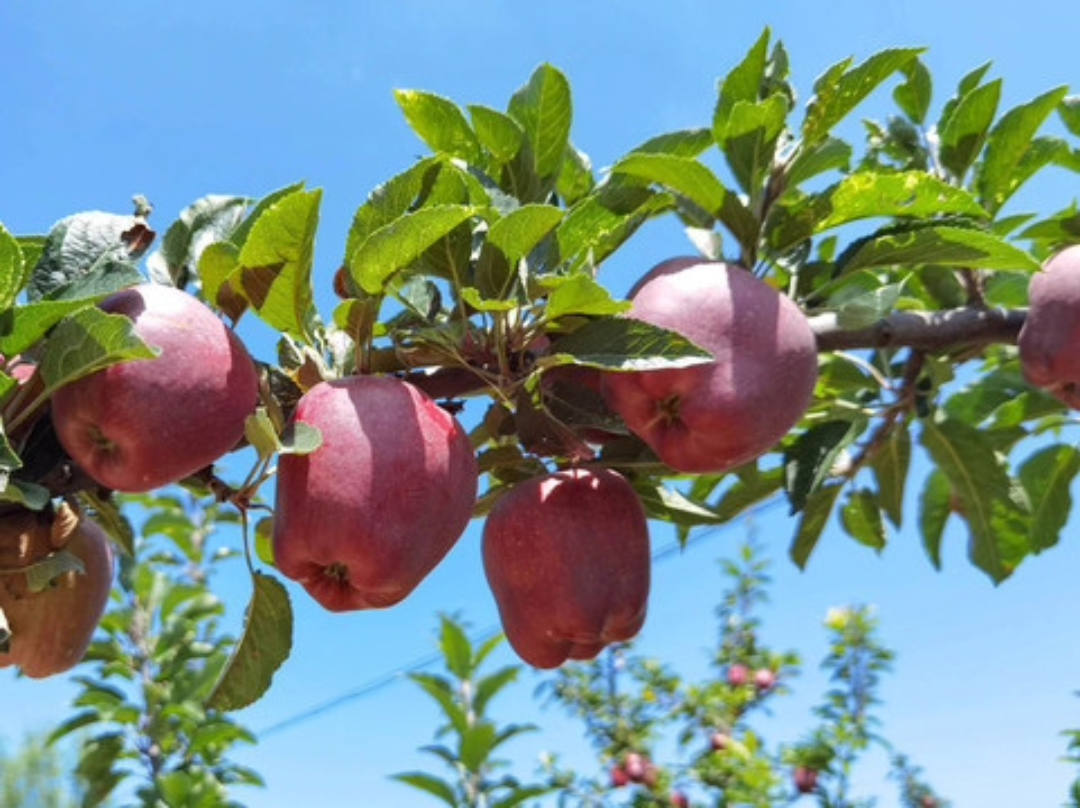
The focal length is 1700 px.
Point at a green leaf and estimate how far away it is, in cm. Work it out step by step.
Position in the image: (867, 205)
Opposite edges: (766, 223), (966, 191)
Span in pixels = √((966 - 766)² + (223 - 191)²) = 203 px
Real span ≈ 7.9 cm
Distance from the camera = focal length × real span / span in pixels = 1700 × 7.9 / 203 = 66.2 cm
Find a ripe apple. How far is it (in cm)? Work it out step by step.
Position in the image: (371, 492)
Opposite edges: (331, 609), (409, 384)
Span in pixels = √((409 - 331)² + (609 - 384)²) = 238 px
Real span ≈ 8.2 cm
Distance from the camera = focal length × real span / span in pixels = 1700 × 8.2 / 238 = 58.6 cm
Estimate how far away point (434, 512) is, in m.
0.592
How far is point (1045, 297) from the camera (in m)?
0.725
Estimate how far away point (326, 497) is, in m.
0.583
